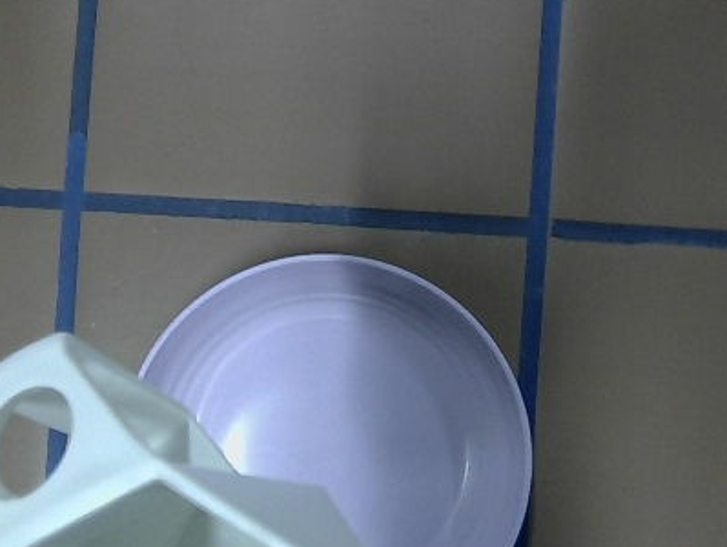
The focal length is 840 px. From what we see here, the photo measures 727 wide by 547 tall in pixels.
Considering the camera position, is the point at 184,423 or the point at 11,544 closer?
the point at 11,544

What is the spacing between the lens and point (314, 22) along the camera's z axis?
436 millimetres

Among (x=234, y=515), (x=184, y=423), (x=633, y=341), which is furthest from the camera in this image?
(x=633, y=341)

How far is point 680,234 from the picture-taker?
43.1 centimetres

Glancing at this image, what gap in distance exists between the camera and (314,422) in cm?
42.1

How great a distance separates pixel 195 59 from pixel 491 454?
0.816ft

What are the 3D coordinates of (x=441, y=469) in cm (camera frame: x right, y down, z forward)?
(3.9, 9.8, 41.8)

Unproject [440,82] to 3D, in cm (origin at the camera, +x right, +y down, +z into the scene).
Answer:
(3.9, -9.6, 43.5)

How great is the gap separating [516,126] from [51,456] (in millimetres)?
290

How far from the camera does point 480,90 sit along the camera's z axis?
1.425 feet

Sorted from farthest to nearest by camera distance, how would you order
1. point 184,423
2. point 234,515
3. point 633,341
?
point 633,341, point 184,423, point 234,515

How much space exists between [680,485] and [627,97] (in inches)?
7.77

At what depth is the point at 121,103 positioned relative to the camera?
43.3 centimetres

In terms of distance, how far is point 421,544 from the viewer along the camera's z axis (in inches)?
16.34

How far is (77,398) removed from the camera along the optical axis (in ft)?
0.606

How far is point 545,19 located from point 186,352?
9.69 inches

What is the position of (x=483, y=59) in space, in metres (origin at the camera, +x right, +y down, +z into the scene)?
(0.061, -0.108, 0.435)

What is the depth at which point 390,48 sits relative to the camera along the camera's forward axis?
0.435 m

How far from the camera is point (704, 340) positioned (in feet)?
1.407

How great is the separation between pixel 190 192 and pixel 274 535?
0.299m

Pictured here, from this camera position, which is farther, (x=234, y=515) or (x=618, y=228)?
(x=618, y=228)

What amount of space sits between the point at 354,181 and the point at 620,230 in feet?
0.447

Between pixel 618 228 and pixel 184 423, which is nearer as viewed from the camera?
pixel 184 423
